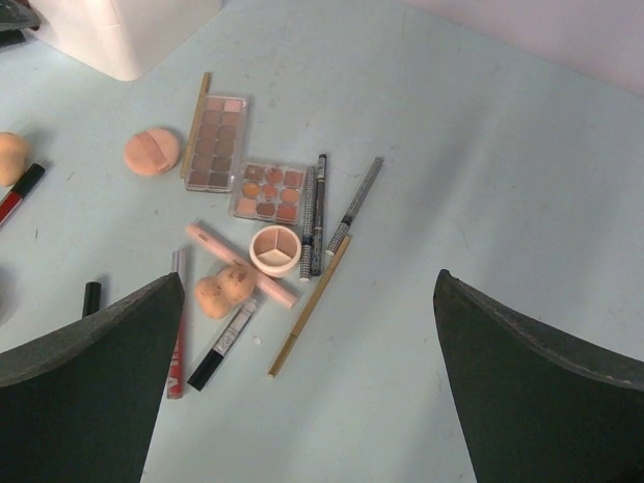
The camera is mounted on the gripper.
If a spotlight sweeping sideways lit the round compact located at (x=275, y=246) first and then the makeup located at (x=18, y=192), which way was it moving, left or right? left
In the camera image, which way should you not move to go from the round compact toward the makeup, left or right? right
